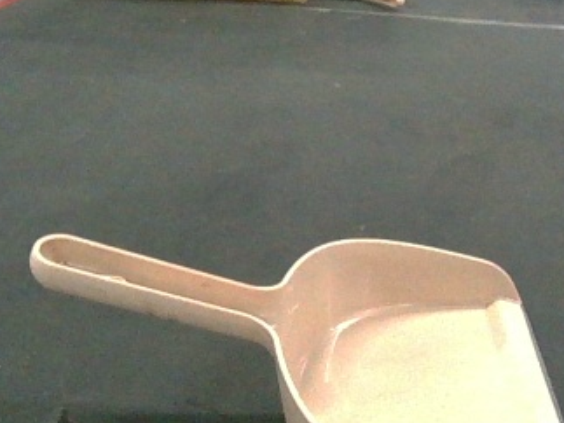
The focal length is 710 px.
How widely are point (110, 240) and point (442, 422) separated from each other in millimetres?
314

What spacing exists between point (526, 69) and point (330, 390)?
32.30 inches

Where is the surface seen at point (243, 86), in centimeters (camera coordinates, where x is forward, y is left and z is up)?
(100.6, 5.2, 17.3)

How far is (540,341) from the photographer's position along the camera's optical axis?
1.470 ft

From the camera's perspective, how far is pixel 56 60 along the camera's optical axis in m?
1.149

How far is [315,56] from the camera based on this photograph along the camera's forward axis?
115.0 cm

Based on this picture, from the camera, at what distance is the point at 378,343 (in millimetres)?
442

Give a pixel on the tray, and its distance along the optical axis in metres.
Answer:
(430,406), 0.393 metres

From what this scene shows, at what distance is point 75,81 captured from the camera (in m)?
1.043

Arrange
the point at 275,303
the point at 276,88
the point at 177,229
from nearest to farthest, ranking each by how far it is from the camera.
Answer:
the point at 275,303, the point at 177,229, the point at 276,88

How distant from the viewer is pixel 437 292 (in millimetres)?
481

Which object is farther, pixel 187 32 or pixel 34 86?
pixel 187 32

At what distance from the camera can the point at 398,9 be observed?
59.68 inches

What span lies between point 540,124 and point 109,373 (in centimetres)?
62.4

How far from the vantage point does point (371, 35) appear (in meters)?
1.298

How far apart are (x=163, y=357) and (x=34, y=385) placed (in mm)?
76

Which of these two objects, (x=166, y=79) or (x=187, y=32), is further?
(x=187, y=32)

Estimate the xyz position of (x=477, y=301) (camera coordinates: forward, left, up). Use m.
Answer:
(0.483, -0.137, -0.063)
